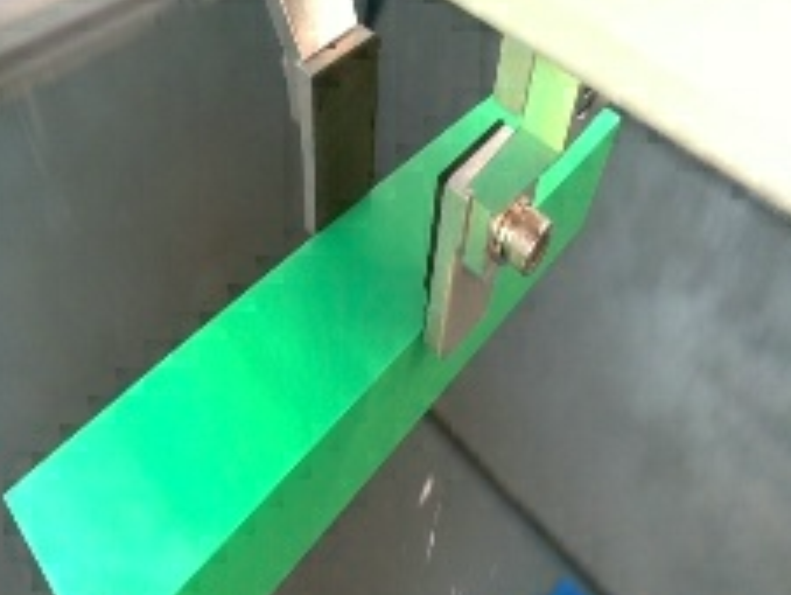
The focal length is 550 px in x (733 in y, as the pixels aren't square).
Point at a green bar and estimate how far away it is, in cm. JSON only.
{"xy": [162, 523], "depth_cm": 12.7}
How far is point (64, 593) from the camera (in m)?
0.118
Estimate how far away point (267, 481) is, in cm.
13.4
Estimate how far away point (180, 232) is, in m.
0.369
